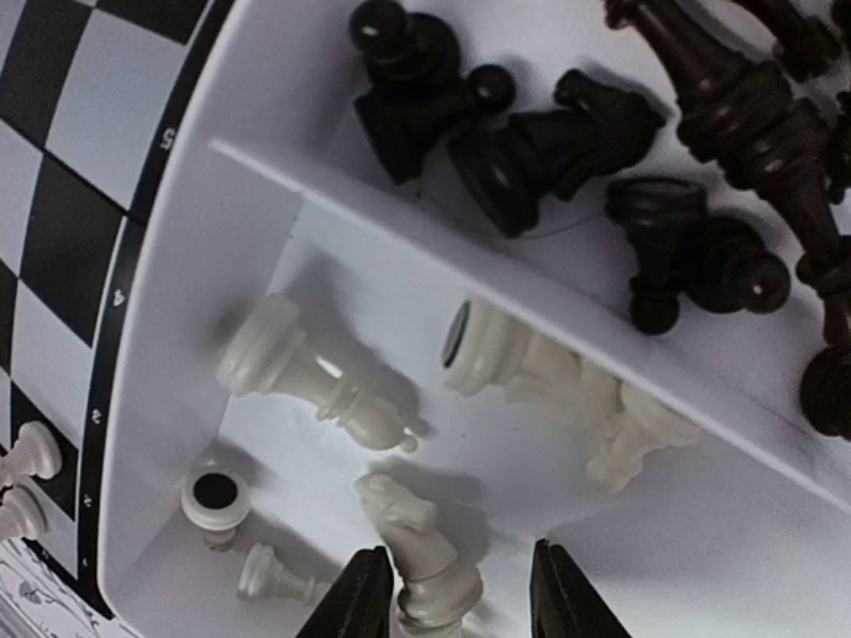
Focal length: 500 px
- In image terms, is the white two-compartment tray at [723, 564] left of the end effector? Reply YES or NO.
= NO
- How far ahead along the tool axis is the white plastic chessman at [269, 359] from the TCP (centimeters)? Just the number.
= 0.8
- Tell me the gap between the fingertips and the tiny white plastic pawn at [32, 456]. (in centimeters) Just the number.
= 10.9
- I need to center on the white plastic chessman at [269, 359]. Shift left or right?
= left
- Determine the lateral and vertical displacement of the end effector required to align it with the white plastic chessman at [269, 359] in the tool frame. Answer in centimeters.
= 3.2 to the left, 4.6 up
